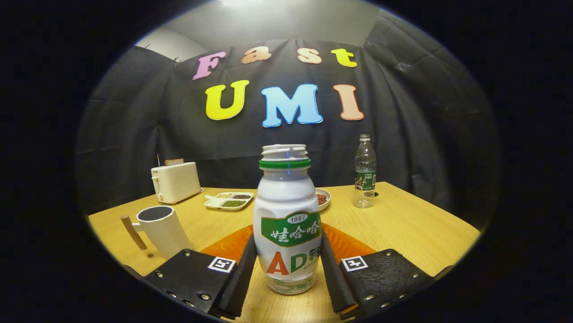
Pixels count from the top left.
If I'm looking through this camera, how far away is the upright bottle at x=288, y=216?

9.1 centimeters.

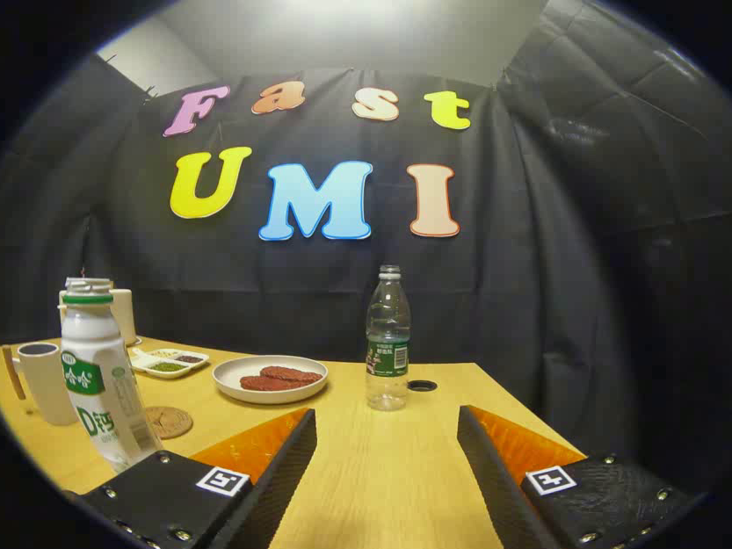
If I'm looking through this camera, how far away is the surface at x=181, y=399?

32.9 centimeters.

